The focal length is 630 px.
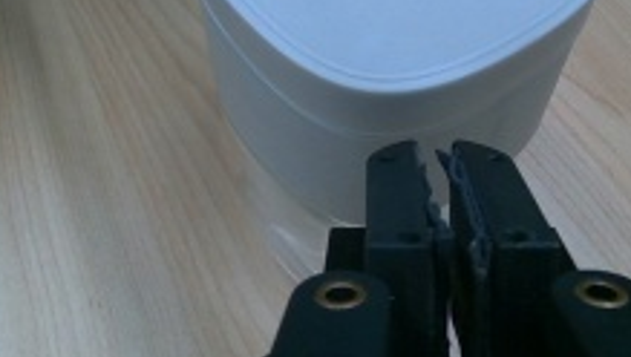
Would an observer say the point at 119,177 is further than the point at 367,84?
Yes

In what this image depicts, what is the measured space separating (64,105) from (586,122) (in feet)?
0.653

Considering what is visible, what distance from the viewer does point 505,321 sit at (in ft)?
0.247

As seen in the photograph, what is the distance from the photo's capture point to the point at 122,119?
0.785ft

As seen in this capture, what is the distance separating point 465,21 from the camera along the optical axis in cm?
11.0

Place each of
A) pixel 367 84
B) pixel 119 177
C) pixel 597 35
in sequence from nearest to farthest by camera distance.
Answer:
pixel 367 84, pixel 119 177, pixel 597 35

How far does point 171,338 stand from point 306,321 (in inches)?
5.58

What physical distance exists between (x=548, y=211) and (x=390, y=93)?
13.6 cm

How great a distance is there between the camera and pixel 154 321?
0.201 m

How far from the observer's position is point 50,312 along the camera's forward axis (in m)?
0.203

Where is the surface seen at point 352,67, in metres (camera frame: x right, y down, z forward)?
(0.007, -0.019, 0.106)

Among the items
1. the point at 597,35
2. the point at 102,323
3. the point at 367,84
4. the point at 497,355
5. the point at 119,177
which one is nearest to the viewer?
the point at 497,355

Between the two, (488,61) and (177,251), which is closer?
(488,61)

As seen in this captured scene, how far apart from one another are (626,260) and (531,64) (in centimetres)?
13.1

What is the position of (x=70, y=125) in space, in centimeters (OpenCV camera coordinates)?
(-8.8, -2.0, 23.8)

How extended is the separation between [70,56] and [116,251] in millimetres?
89

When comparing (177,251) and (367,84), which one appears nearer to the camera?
(367,84)

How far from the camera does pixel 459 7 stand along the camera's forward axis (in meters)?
0.111

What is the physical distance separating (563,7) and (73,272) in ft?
0.554

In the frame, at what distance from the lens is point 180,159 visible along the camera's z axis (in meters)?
0.230

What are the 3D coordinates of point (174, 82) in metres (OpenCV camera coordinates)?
(-0.054, -0.038, 0.248)

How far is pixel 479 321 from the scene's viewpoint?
0.252 feet

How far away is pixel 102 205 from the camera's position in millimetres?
221
